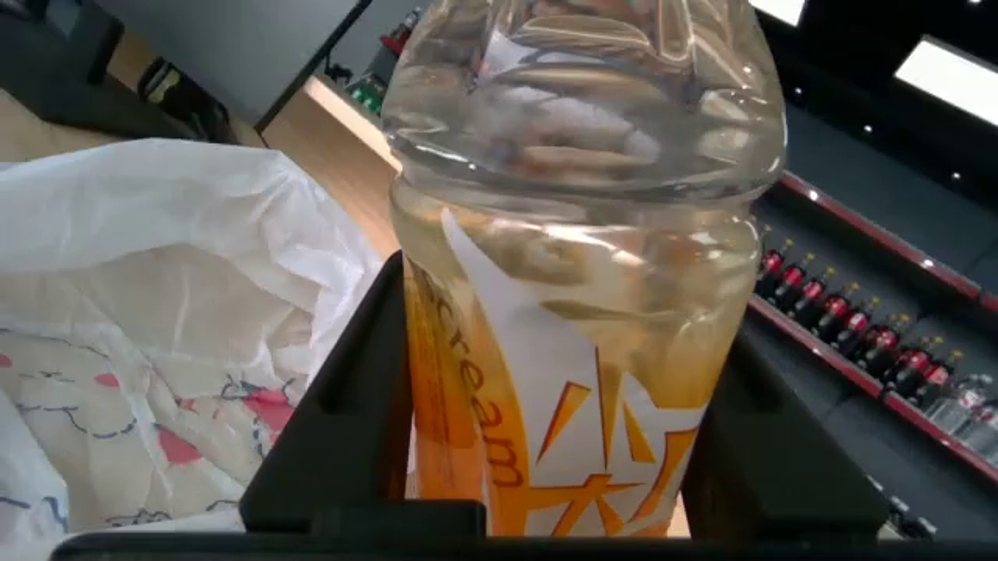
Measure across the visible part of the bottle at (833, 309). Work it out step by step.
Physical span ≈ 18.8 cm
Edge pixels: (820, 337), (845, 287)
Apparent span = √((845 - 820)² + (337 - 287)²) = 56 px
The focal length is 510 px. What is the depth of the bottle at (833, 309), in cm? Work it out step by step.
Depth = focal length × physical span / apparent span = 510 × 18.8 / 56 = 171.2 cm
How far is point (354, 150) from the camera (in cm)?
60.3
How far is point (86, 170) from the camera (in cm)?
28.1
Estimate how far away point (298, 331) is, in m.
0.40
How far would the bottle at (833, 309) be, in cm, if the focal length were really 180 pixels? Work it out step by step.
Depth = focal length × physical span / apparent span = 180 × 18.8 / 56 = 60.4 cm
